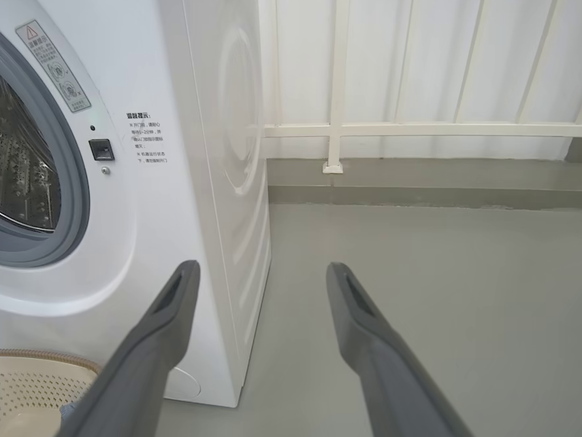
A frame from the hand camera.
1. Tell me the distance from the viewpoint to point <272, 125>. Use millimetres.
roughly 1003 millimetres
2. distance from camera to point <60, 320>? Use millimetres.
roughly 417 millimetres
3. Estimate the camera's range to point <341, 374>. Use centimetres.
roughly 57.0 centimetres
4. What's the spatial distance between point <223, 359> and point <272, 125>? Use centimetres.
roughly 75.2 centimetres
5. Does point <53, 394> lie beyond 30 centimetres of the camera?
yes
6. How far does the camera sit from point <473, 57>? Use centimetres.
roughly 92.2 centimetres
